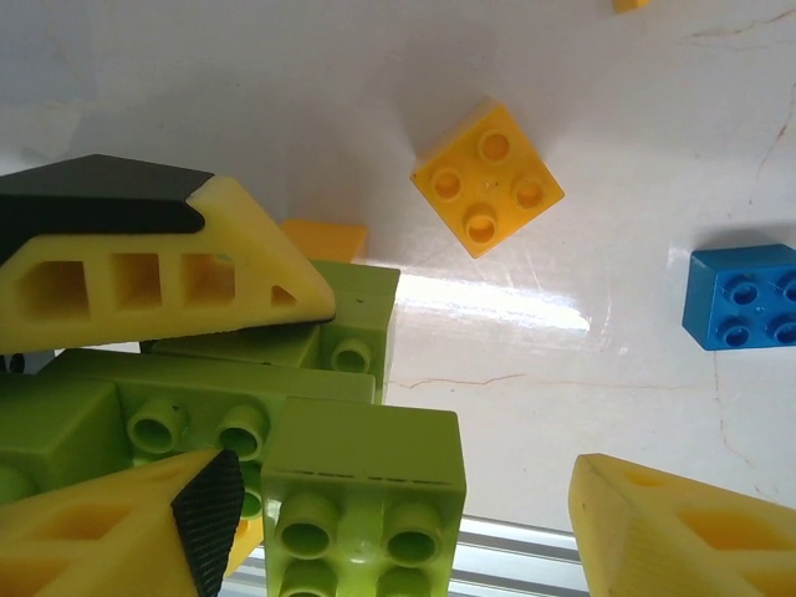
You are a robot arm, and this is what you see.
<question>Which way should the gripper drift, right or left, to steer clear of the blue brick seen at (x=745, y=297)?</question>
<answer>left</answer>
<question>From the camera's angle, does the blue brick seen at (x=745, y=297) head right if it's pushed away from the single lime brick seen at (x=362, y=491)?</question>
<answer>yes</answer>
<question>If a printer prints this photo starting from its bottom edge, which of the blue brick seen at (x=745, y=297) or the single lime brick seen at (x=362, y=491) gets printed first?</question>
<answer>the single lime brick</answer>
<question>Sliding the orange brick seen at (x=488, y=178) toward the single lime brick seen at (x=362, y=491)? Push it left or right, as the camera sees it?</question>
<answer>left</answer>
<question>In pixel coordinates with the origin at the top-left and y increasing downward, which has the larger y value: the orange brick seen at (x=488, y=178) or the single lime brick seen at (x=362, y=491)?</question>
<answer>the single lime brick</answer>
